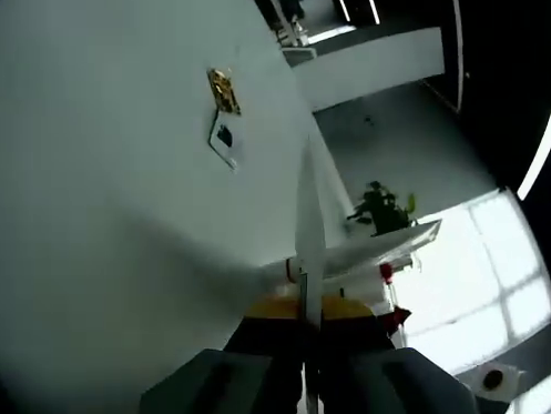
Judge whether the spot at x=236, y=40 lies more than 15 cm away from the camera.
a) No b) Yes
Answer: b
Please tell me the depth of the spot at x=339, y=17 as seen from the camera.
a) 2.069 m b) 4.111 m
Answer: b
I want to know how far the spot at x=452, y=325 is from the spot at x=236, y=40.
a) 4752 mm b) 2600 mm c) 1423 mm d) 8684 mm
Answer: b
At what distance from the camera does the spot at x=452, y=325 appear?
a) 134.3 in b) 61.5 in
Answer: b
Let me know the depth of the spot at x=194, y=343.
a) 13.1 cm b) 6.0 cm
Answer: a
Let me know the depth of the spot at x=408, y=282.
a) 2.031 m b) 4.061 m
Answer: a
